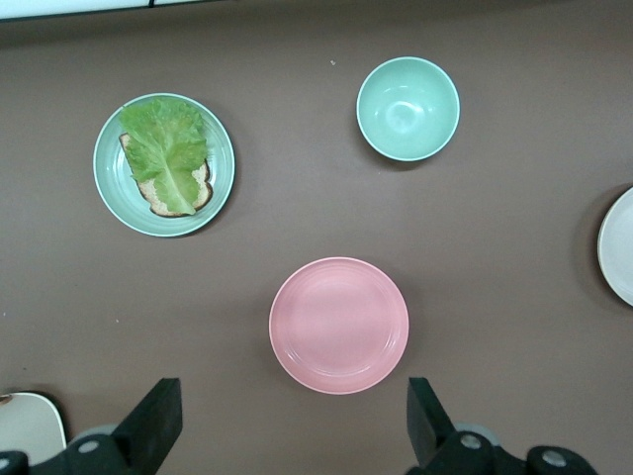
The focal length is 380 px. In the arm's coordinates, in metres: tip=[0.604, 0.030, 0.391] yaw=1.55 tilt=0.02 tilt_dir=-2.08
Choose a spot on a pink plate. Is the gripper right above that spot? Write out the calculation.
Pink plate: at (339, 317)
Spot straight below the gripper: (318, 264)
Error right in the image ≈ 0.030 m
Error up in the image ≈ -0.080 m
Image right, in the arm's axes = (cos(yaw), sin(yaw)) = (cos(1.55), sin(1.55)) = (0.021, 1.000)
Image up, in the arm's axes = (-sin(yaw), cos(yaw)) = (-1.000, 0.021)
Move = error right * image right + error up * image up = 0.030 * (0.021, 1.000) + (-0.080) * (-1.000, 0.021) = (0.081, 0.028) m
Goal = tip + move = (0.604, 0.030) + (0.081, 0.028) = (0.685, 0.058) m
Length of the move = sqrt(0.081^2 + 0.028^2) = 0.086 m
Lined up (within 0.02 m)? 0.086 >= 0.02, so no
